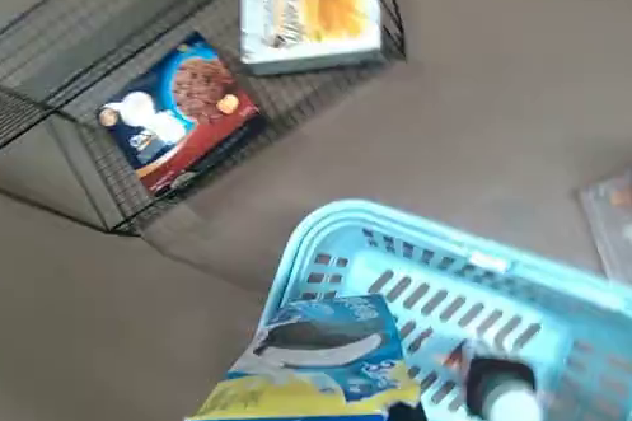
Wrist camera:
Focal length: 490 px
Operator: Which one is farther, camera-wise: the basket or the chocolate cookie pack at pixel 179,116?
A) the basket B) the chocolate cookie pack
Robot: B
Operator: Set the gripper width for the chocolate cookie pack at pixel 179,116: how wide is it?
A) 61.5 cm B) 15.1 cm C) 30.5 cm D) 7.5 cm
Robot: B
